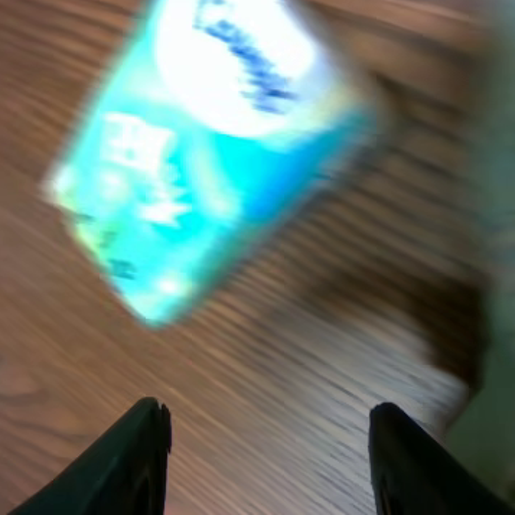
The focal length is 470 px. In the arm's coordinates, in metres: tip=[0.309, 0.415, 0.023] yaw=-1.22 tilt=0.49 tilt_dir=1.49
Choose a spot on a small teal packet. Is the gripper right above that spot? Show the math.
Small teal packet: pixel (234, 111)
Spot straight below the gripper: (332, 363)
Error right in the picture ≈ -0.011 m
Error up in the picture ≈ 0.062 m
Picture right, in the arm's axes = (cos(yaw), sin(yaw)) = (cos(-1.22), sin(-1.22)) = (0.344, -0.939)
Picture up, in the arm's axes = (-sin(yaw), cos(yaw)) = (0.939, 0.344)
Move = error right × picture right + error up × picture up = -0.011 × (0.344, -0.939) + 0.062 × (0.939, 0.344) = (0.054, 0.032) m
New position = tip + move = (0.309, 0.415) + (0.054, 0.032) = (0.363, 0.447) m
Length of the move = √(0.054² + 0.032²) = 0.063 m
Lined up (within 0.02 m)? 0.063 ≥ 0.02, so no
